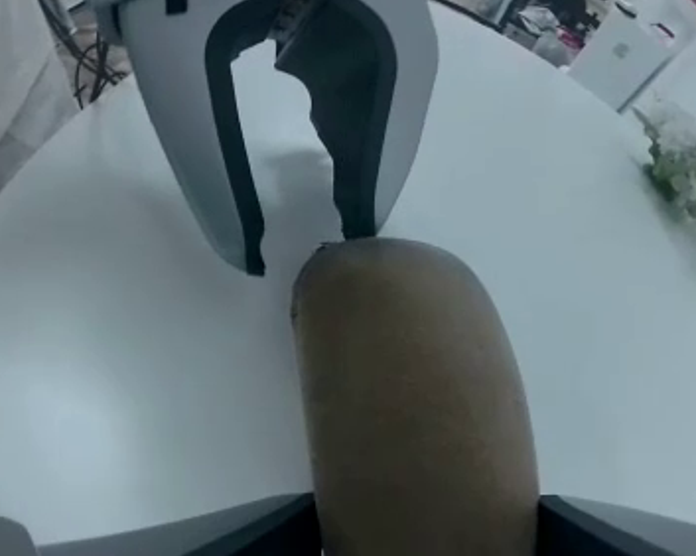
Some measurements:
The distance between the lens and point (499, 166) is 7.8 inches.
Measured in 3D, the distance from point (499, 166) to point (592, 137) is 6.2 inches.
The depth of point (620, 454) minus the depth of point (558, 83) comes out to -6.9 inches.
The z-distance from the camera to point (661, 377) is 5.0 inches.
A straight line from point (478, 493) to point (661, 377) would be 8.0 inches long.
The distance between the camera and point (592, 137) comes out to 9.4 inches.
